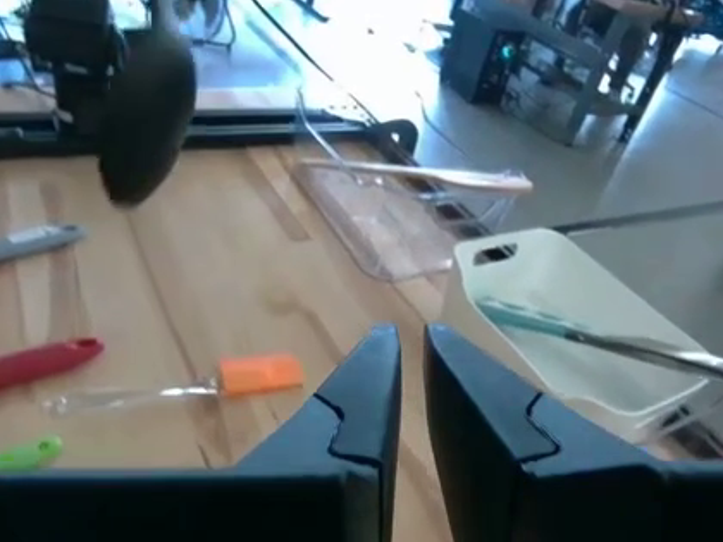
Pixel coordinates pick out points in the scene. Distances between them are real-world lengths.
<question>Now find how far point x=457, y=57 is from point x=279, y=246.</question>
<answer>3.442 m</answer>
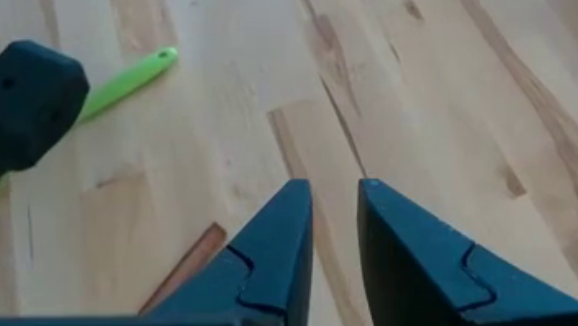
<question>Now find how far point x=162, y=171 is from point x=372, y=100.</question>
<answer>0.146 m</answer>
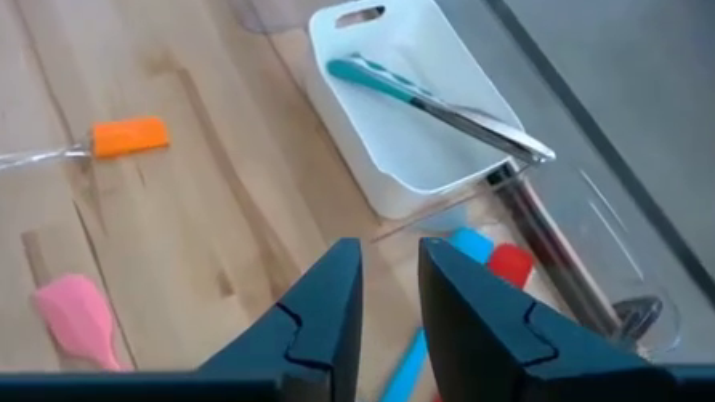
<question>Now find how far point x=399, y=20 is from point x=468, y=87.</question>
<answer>0.102 m</answer>
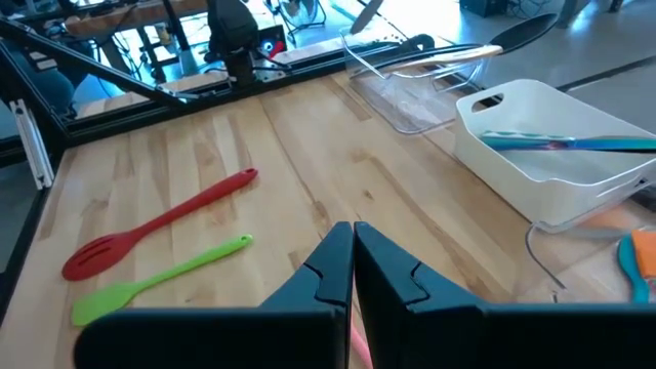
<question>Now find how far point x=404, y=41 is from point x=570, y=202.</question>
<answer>0.524 m</answer>
